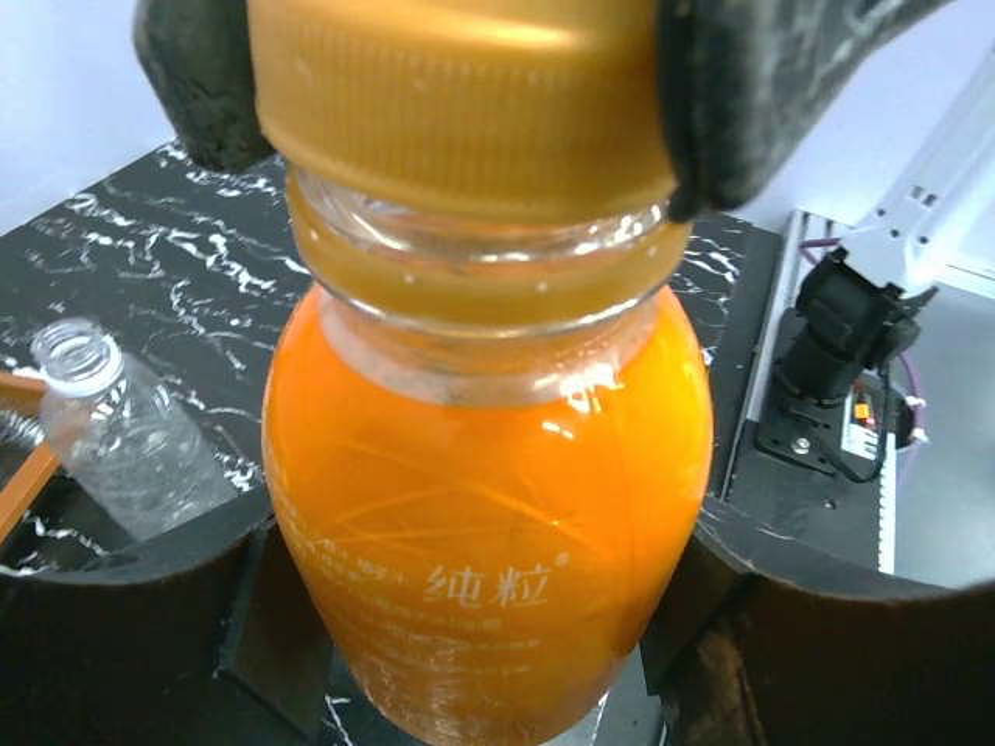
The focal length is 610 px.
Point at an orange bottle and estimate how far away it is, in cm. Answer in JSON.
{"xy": [488, 415], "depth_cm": 6.2}
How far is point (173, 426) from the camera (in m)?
0.32
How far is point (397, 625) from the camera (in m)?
0.07
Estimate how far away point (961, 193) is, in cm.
38.6
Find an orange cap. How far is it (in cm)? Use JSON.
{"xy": [492, 109], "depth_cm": 4.1}
